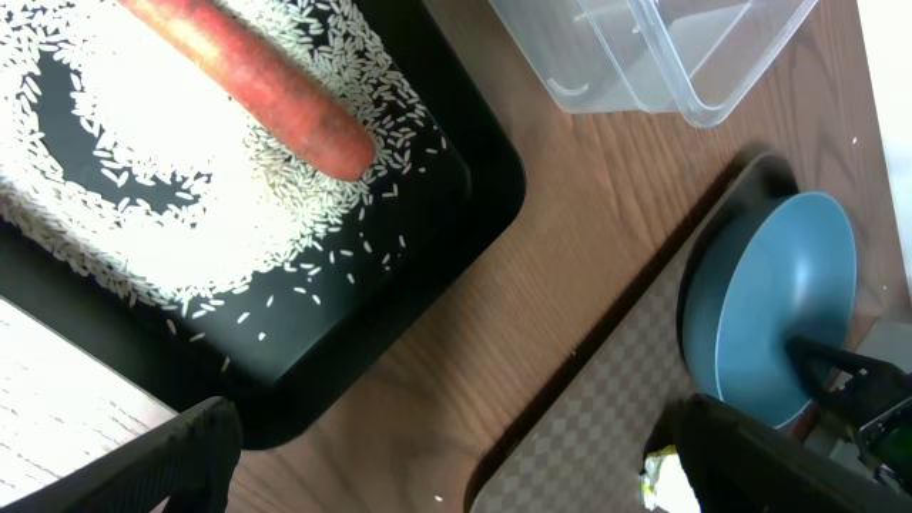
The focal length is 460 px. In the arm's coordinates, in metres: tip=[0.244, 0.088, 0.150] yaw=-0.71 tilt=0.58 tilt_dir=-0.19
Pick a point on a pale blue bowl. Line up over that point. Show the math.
Pale blue bowl: pixel (771, 294)
Where the gripper would land: (302, 274)
Offset right in the image ≈ 0.413 m
Offset up in the image ≈ -0.058 m
Image right, in the arm's axes = (cos(yaw), sin(yaw)) = (cos(-0.71), sin(-0.71)) = (0.758, -0.652)
Image up, in the arm's axes = (-sin(yaw), cos(yaw)) = (0.652, 0.758)
Move = offset right × image right + offset up × image up = 0.413 × (0.758, -0.652) + (-0.058) × (0.652, 0.758) = (0.275, -0.313) m
Target = tip + move = (0.244, 0.088) + (0.275, -0.313) = (0.519, -0.225) m
Length of the move = √(0.275² + (-0.313)²) = 0.417 m
Lined up already (within 0.02 m)? 0.417 ≥ 0.02, so no
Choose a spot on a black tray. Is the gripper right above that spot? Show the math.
Black tray: pixel (287, 378)
Where the gripper would land: (302, 274)
Offset right in the image ≈ -0.010 m
Offset up in the image ≈ -0.052 m
Image right, in the arm's axes = (cos(yaw), sin(yaw)) = (cos(-0.71), sin(-0.71)) = (0.758, -0.652)
Image up, in the arm's axes = (-sin(yaw), cos(yaw)) = (0.652, 0.758)
Move = offset right × image right + offset up × image up = -0.010 × (0.758, -0.652) + (-0.052) × (0.652, 0.758) = (-0.041, -0.033) m
Target = tip + move = (0.244, 0.088) + (-0.041, -0.033) = (0.203, 0.055) m
Length of the move = √((-0.041)² + (-0.033)²) = 0.053 m
Lined up (within 0.02 m)? 0.053 ≥ 0.02, so no
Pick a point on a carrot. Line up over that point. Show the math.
Carrot: pixel (289, 104)
Where the gripper would land: (302, 274)
Offset right in the image ≈ -0.007 m
Offset up in the image ≈ 0.077 m
Image right, in the arm's axes = (cos(yaw), sin(yaw)) = (cos(-0.71), sin(-0.71)) = (0.758, -0.652)
Image up, in the arm's axes = (-sin(yaw), cos(yaw)) = (0.652, 0.758)
Move = offset right × image right + offset up × image up = -0.007 × (0.758, -0.652) + 0.077 × (0.652, 0.758) = (0.045, 0.063) m
Target = tip + move = (0.244, 0.088) + (0.045, 0.063) = (0.289, 0.151) m
Length of the move = √(0.045² + 0.063²) = 0.077 m
Lined up already (within 0.02 m)? 0.077 ≥ 0.02, so no
